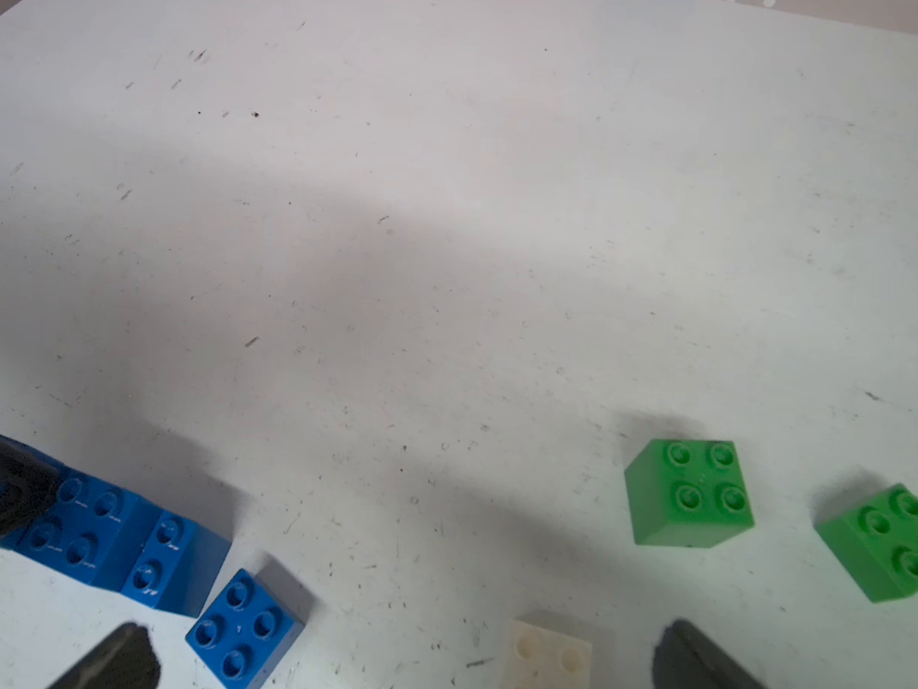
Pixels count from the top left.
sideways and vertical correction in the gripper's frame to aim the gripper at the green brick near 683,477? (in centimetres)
Go 10.7 centimetres right and 4.0 centimetres down.
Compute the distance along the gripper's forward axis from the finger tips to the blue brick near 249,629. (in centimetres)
Looks like 7.2 centimetres.
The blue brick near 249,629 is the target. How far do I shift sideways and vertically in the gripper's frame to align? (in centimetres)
Shift 6.2 centimetres left and 9.1 centimetres down.
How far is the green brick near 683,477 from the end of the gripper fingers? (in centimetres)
Something like 15.0 centimetres.
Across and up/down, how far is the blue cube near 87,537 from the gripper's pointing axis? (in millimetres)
Shift 117 millimetres left and 50 millimetres down.
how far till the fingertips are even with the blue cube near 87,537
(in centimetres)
Around 7.5 centimetres to go.
